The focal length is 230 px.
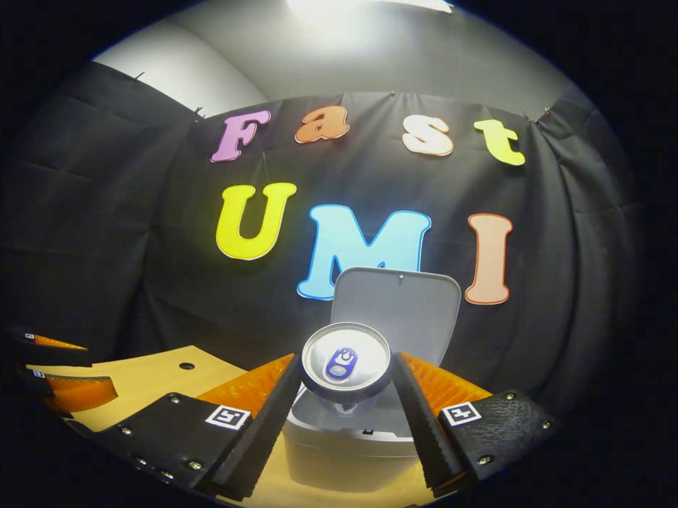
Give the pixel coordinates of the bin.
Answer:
(338, 451)

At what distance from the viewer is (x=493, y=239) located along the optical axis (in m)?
0.544

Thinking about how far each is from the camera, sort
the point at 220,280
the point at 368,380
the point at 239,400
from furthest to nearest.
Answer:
the point at 220,280, the point at 368,380, the point at 239,400

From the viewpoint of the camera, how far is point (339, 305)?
1.098ft

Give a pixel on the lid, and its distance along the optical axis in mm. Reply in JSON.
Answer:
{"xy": [395, 307], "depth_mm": 316}

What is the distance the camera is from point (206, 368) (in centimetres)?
58.0

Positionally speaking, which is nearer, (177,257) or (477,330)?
(477,330)

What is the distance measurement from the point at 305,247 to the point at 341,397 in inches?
22.52

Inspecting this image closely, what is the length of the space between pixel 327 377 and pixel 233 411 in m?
0.067

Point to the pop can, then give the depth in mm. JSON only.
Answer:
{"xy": [345, 361], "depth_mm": 122}

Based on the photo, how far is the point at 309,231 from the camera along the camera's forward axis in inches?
26.20

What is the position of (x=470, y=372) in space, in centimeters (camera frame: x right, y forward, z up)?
(39.5, 50.8, -40.8)

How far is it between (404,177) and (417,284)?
454mm

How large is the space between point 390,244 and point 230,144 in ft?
2.713

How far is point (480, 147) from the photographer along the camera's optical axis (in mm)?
588

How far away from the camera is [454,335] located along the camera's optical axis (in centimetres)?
54.5

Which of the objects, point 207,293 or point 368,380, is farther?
point 207,293

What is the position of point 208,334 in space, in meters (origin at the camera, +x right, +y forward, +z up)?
(-0.500, 0.704, -0.340)

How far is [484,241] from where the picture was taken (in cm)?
55.1

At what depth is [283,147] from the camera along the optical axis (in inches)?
29.91
